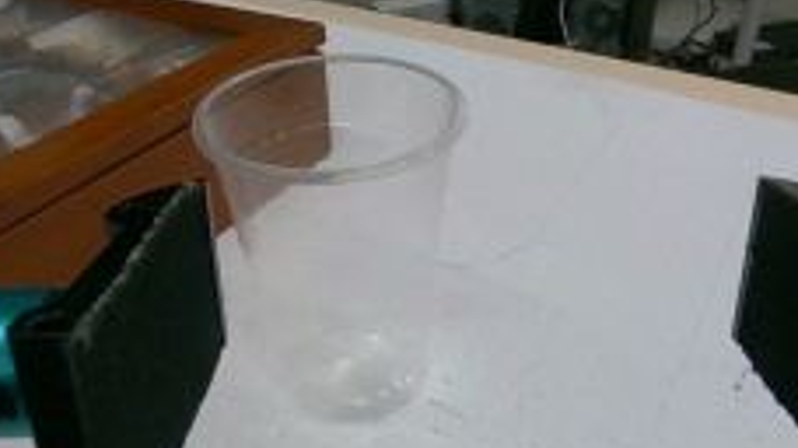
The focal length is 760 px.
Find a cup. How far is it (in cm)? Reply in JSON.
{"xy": [323, 131], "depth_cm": 23.0}
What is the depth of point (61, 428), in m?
0.074
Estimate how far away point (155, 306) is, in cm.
9.0
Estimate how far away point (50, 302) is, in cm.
8.0
